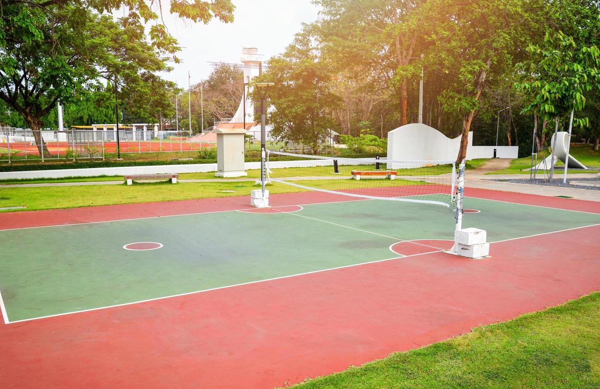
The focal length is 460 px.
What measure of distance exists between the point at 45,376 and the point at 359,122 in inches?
2318

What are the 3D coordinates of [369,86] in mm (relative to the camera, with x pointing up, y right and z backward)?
(9869, 6412, -42628)

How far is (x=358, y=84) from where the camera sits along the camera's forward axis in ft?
180

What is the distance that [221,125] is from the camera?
210 feet

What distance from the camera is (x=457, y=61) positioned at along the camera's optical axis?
103 feet

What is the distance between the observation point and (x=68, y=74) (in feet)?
69.4

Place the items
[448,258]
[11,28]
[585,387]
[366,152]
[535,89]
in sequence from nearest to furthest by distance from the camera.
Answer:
[585,387] < [448,258] < [11,28] < [535,89] < [366,152]

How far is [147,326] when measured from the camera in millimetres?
6199

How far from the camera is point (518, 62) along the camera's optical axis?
32504 millimetres

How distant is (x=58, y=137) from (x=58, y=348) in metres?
27.4

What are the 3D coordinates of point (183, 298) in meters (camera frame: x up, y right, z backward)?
(-1.65, -1.84, -7.26)

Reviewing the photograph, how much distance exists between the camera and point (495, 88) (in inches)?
1499

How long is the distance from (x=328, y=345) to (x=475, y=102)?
28.2 meters

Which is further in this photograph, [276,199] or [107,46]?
[107,46]

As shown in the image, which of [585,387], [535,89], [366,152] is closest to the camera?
[585,387]

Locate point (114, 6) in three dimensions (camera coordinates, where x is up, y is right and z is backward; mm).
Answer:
(7525, -7438, -18596)

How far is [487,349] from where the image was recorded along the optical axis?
5369mm

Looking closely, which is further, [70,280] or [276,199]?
[276,199]

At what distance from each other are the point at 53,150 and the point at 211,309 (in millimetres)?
27581

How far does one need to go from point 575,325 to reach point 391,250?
456 centimetres

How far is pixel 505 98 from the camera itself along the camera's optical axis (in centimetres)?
5088

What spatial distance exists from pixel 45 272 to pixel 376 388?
691 cm

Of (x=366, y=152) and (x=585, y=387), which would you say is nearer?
(x=585, y=387)
